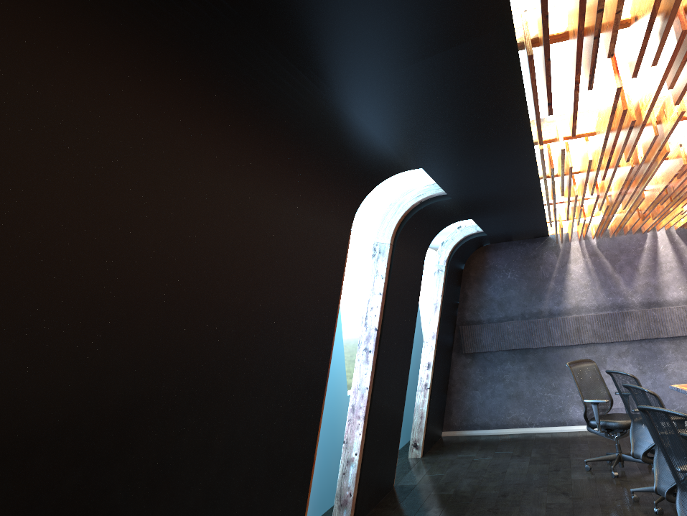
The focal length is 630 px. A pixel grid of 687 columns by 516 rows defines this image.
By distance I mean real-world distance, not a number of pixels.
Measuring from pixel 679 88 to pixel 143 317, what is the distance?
117 inches

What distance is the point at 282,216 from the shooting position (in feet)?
12.8

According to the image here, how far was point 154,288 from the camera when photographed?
2.80 metres

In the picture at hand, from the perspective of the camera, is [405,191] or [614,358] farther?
[614,358]

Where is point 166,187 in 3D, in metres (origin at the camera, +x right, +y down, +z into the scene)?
(-0.78, -0.31, 2.74)

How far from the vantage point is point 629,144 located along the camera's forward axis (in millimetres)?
4492

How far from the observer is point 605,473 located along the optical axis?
7636 mm

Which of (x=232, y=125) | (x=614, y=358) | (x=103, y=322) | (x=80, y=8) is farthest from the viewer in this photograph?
(x=614, y=358)

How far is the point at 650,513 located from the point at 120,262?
18.2 feet

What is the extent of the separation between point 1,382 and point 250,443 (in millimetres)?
2056

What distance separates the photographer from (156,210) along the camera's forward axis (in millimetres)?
2712

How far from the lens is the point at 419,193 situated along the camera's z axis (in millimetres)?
6385

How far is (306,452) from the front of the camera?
16.1 ft

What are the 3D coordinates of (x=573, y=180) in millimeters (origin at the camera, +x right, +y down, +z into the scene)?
(2280, -763, 6202)

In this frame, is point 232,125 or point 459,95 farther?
point 459,95

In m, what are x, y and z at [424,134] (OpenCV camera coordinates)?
(0.54, -0.81, 4.10)

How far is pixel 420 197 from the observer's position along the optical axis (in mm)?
6380

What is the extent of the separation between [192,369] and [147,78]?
147 centimetres

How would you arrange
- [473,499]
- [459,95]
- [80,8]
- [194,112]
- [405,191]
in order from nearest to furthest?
1. [80,8]
2. [194,112]
3. [459,95]
4. [405,191]
5. [473,499]

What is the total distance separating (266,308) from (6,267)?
1969mm

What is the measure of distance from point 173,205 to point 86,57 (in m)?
0.86

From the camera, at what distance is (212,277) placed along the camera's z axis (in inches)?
127

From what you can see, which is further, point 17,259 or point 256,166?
point 256,166
